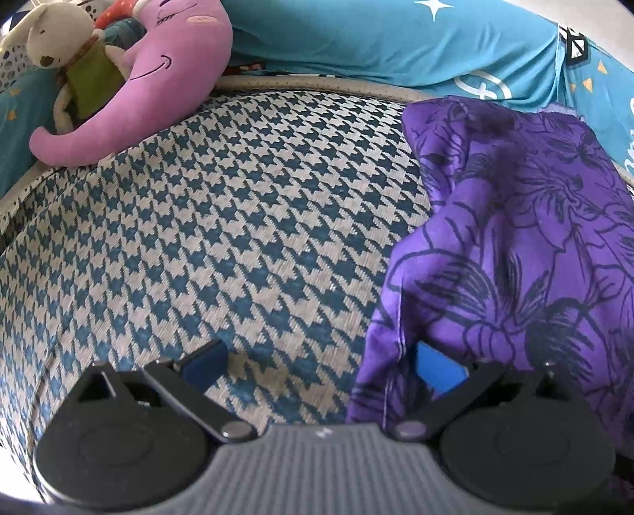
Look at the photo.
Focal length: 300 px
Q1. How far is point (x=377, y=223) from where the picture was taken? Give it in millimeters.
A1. 201 mm

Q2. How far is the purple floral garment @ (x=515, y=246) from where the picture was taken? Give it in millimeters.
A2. 131 mm

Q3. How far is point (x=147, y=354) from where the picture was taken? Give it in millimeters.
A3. 147 mm

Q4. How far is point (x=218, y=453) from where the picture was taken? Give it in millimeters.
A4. 53 mm

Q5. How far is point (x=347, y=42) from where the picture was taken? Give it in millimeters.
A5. 304 mm

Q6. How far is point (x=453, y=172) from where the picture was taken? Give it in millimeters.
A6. 156 mm

